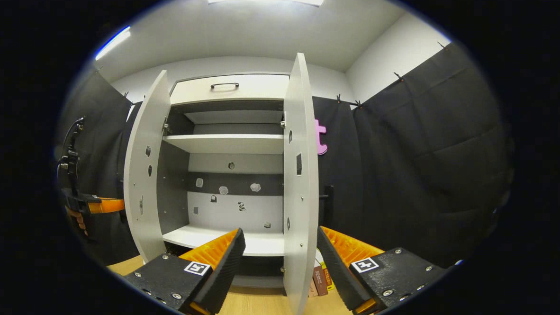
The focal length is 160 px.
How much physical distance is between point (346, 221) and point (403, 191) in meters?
0.300

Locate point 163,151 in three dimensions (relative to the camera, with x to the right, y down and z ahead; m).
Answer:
(-0.268, -0.018, 0.274)

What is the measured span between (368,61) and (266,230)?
66.20 inches

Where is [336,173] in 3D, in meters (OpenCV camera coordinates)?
(0.244, 0.079, 0.623)

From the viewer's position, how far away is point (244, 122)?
1.436 feet

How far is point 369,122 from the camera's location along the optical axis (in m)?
0.646

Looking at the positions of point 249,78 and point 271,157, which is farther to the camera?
point 271,157

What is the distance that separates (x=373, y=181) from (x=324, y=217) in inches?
11.49

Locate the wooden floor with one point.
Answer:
(258, 313)

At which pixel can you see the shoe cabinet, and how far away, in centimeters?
(230, 144), 33.7 centimeters

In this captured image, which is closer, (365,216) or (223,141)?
(223,141)

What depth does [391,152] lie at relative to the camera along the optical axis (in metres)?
0.507

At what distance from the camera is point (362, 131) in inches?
27.15

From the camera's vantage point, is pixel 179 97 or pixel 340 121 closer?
pixel 179 97

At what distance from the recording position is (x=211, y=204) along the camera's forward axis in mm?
390

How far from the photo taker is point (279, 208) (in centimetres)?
41.7

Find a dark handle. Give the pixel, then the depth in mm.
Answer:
(225, 85), 295 mm

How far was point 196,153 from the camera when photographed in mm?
413

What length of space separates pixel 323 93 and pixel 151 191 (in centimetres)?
145.2

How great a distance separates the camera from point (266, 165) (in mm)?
442
